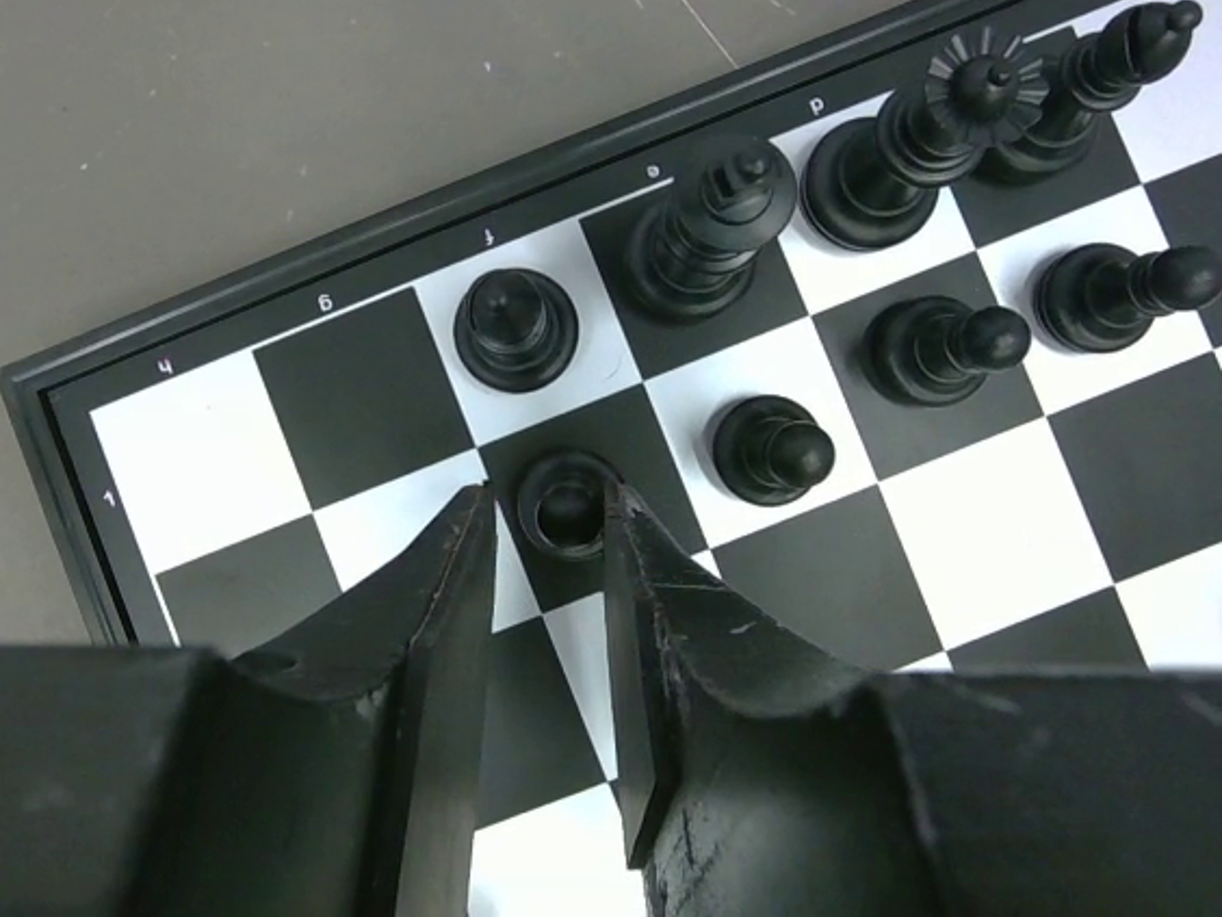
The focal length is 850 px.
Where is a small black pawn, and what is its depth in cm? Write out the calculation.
Pixel: (1099, 298)
Opposite edges: (1128, 250), (1128, 345)
Span in the image = 345 - 250 = 95 px
True span ≈ 1.8 cm
Depth = focal length × true span / span in the image = 850 × 1.8 / 95 = 16.1 cm
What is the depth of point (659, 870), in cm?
7.0
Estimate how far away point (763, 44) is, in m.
0.19
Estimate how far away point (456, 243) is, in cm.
17.1
